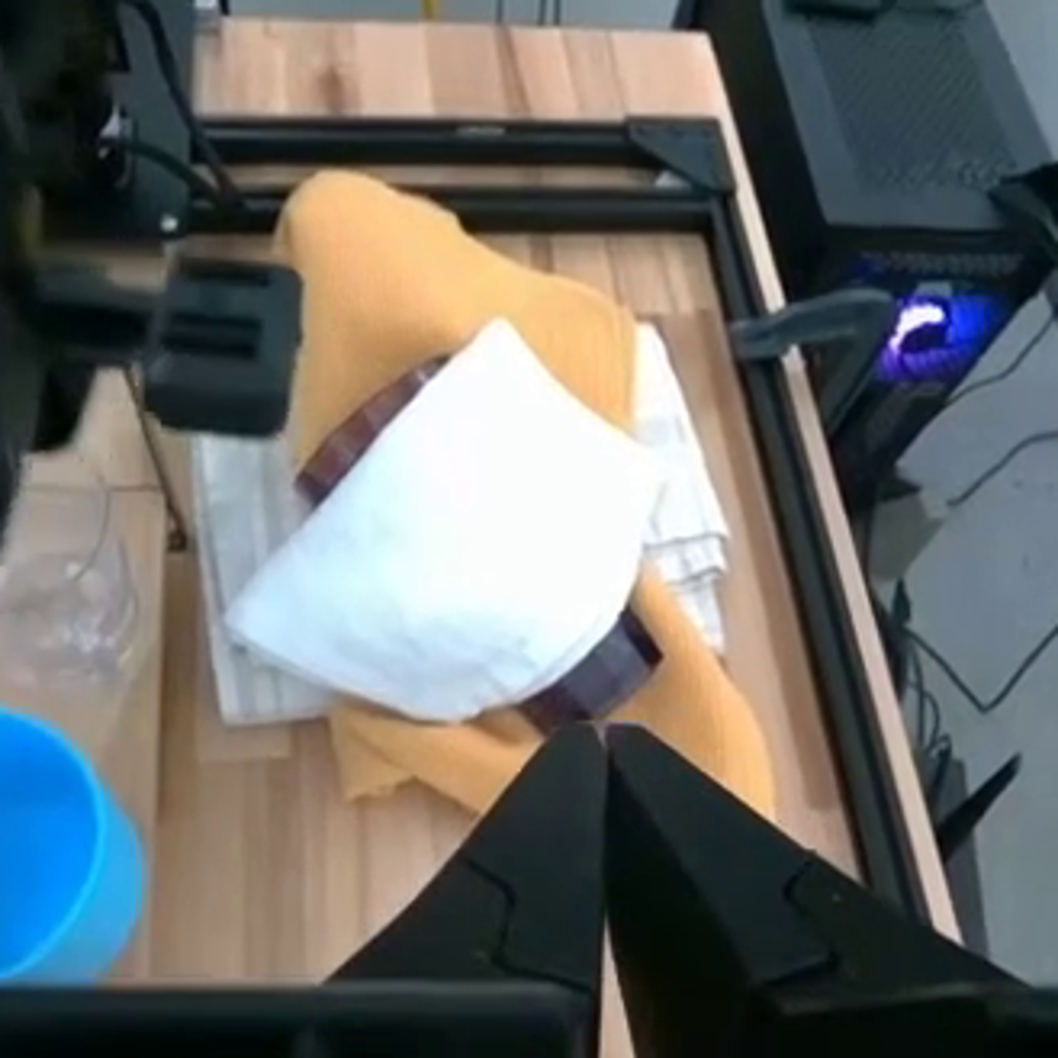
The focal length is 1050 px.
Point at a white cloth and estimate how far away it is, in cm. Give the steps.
Pixel: (461, 532)
Edge pixels: (352, 466), (584, 659)
Span in pixels = √((584 - 352)² + (659 - 466)²) = 302 px
Actual span ≈ 11.9 cm
Distance from the camera = focal length · actual span / span in pixels = 1050 · 11.9 / 302 = 41.4 cm
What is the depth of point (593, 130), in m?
0.65
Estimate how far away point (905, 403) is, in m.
1.16
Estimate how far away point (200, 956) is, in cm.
43.0
